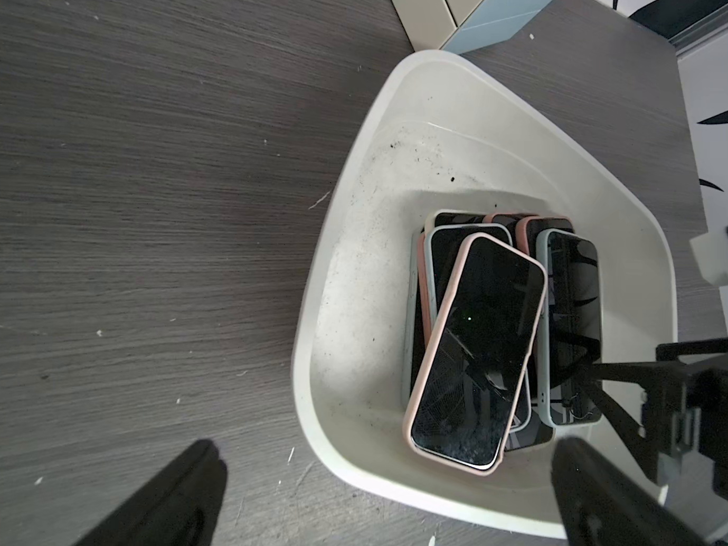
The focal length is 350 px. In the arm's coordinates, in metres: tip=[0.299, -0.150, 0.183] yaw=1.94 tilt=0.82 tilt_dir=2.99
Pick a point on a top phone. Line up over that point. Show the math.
Top phone: pixel (473, 355)
Where the gripper would land: (293, 411)
Gap right in the image ≈ 0.126 m
Gap up in the image ≈ 0.023 m
Image right, in the arm's axes = (cos(yaw), sin(yaw)) = (cos(1.94), sin(1.94)) = (-0.361, 0.933)
Image up, in the arm's axes = (-sin(yaw), cos(yaw)) = (-0.933, -0.361)
Move = gap right × image right + gap up × image up = 0.126 × (-0.361, 0.933) + 0.023 × (-0.933, -0.361) = (-0.067, 0.109) m
Goal = tip + move = (0.299, -0.150) + (-0.067, 0.109) = (0.232, -0.041) m
Distance to move = √((-0.067)² + 0.109²) = 0.128 m
Lined up before the move (within 0.02 m)? 0.128 ≥ 0.02, so no
